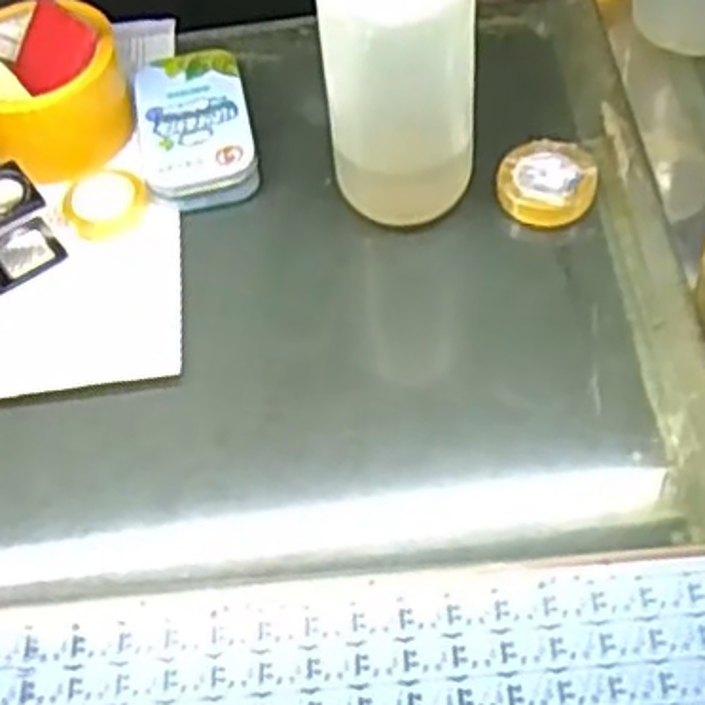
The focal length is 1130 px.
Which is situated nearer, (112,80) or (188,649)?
(188,649)

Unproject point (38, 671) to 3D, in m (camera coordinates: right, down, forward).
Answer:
(-0.133, 0.136, 0.471)

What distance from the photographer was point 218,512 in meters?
0.522

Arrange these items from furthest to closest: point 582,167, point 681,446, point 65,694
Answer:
point 582,167
point 681,446
point 65,694

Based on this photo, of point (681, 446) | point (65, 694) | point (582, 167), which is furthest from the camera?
point (582, 167)

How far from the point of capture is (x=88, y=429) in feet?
1.805

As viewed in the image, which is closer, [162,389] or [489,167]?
[162,389]

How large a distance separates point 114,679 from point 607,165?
37.8cm

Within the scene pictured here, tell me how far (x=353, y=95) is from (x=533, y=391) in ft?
0.557

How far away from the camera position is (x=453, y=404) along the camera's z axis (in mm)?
547

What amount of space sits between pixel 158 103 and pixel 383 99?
0.164 meters

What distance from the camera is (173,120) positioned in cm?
64.8

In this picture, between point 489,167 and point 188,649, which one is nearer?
point 188,649

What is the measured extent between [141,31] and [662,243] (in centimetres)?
36.2

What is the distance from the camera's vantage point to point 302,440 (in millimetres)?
540

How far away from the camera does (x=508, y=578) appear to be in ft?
1.588

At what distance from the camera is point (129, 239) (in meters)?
0.622

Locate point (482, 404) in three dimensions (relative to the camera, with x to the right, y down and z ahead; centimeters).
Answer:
(6.3, 2.5, 54.7)

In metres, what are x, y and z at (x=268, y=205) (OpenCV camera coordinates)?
(-0.047, -0.082, 0.632)

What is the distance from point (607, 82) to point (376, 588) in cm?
36.3

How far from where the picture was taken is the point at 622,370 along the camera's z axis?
0.550 meters

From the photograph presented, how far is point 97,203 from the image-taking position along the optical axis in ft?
2.060

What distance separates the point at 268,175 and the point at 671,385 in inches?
9.93
